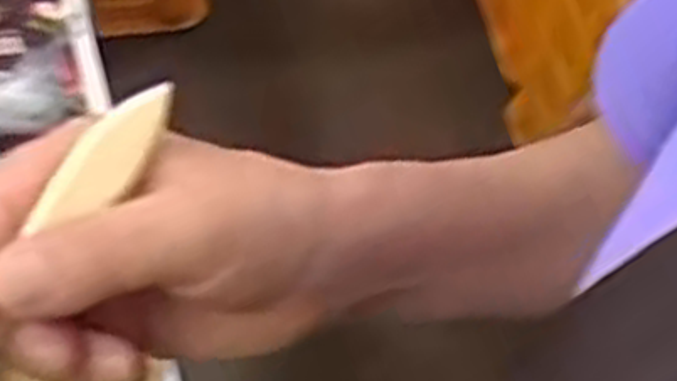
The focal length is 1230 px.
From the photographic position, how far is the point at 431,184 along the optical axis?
0.392 meters

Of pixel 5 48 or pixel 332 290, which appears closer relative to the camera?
pixel 332 290

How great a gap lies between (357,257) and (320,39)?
1.553 metres

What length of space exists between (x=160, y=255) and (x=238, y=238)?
0.024 metres

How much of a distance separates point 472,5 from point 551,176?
5.428 ft

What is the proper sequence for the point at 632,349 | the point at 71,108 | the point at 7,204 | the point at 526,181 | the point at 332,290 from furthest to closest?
the point at 71,108 → the point at 526,181 → the point at 332,290 → the point at 7,204 → the point at 632,349

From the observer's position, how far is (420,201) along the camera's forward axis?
0.383m

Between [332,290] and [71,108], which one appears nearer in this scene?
[332,290]

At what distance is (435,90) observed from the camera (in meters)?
2.048

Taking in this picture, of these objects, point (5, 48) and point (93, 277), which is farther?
point (5, 48)

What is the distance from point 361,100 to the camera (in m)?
1.952

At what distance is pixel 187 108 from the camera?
1.739 meters

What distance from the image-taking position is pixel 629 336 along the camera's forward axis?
28.6 cm

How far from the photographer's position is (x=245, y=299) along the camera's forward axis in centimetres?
33.7

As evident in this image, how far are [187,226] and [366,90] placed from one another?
1647 mm

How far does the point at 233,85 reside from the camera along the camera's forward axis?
1806 millimetres

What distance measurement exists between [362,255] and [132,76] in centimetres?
141.6

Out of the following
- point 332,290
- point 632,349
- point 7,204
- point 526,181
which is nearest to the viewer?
point 632,349

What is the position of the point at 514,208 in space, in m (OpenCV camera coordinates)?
(0.059, 0.006, 0.414)

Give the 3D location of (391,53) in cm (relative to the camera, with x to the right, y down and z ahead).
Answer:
(8.4, -21.9, 197.4)

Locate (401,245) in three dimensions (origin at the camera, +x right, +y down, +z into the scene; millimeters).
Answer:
(19, 17, 379)

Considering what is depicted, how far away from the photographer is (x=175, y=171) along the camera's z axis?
0.331 m

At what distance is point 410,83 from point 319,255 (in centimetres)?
166.6
